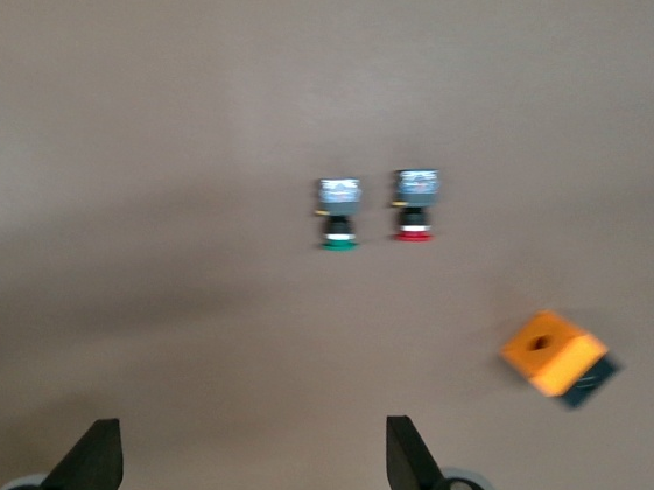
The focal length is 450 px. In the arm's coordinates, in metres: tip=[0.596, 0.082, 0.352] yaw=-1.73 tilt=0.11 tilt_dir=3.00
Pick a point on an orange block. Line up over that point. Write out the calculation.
Orange block: pixel (553, 352)
Spot straight below the gripper: (270, 241)
Error right in the picture ≈ 0.306 m
Error up in the picture ≈ -0.118 m
Picture right, in the arm's axes = (cos(yaw), sin(yaw)) = (cos(-1.73), sin(-1.73)) = (-0.159, -0.987)
Picture up, in the arm's axes = (-sin(yaw), cos(yaw)) = (0.987, -0.159)
Move = error right × picture right + error up × picture up = 0.306 × (-0.159, -0.987) + (-0.118) × (0.987, -0.159) = (-0.165, -0.283) m
Target = tip + move = (0.596, 0.082) + (-0.165, -0.283) = (0.431, -0.201) m
Length of the move = √((-0.165)² + (-0.283)²) = 0.328 m
Lined up to begin with (within 0.02 m)? 0.328 ≥ 0.02, so no
